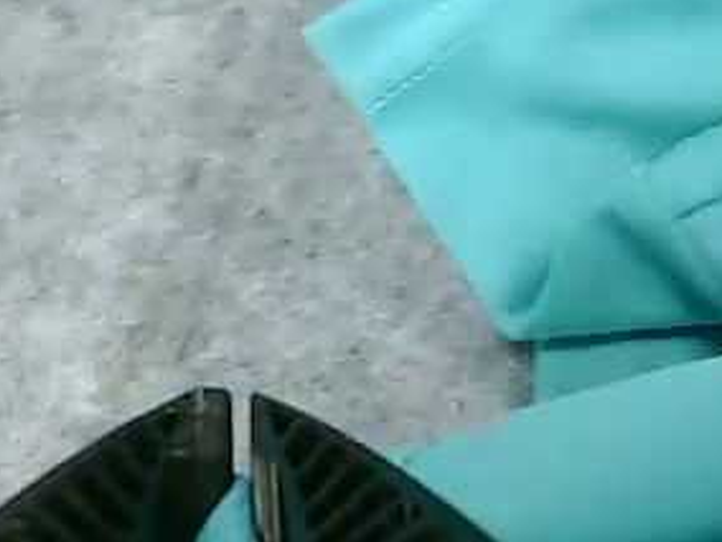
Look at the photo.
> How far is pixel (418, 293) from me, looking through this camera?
19.5 centimeters
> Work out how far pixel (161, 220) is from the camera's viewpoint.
19.4 centimeters
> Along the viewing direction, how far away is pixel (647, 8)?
17.2 centimeters
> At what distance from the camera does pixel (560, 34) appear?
17.3 centimeters
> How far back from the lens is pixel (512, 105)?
17.7 centimeters
